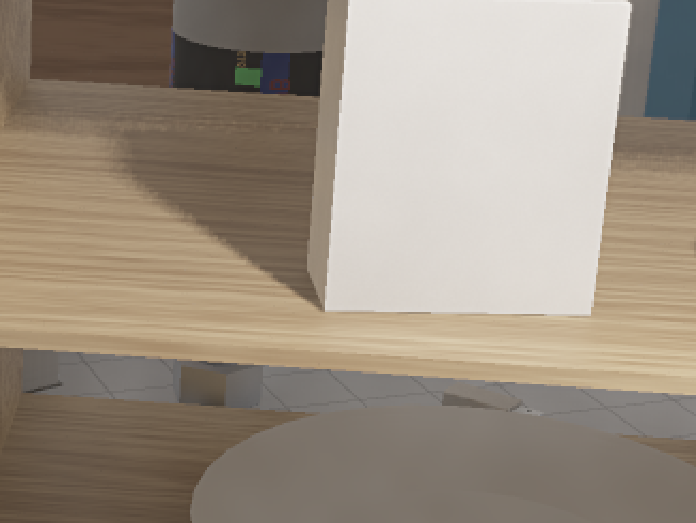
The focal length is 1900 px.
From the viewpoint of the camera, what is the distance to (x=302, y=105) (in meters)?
0.808

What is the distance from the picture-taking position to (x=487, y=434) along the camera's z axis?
828mm

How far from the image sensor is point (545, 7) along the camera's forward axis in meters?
0.556

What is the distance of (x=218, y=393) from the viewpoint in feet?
2.865

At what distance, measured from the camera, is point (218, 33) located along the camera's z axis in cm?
89.3

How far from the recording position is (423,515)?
2.547 ft
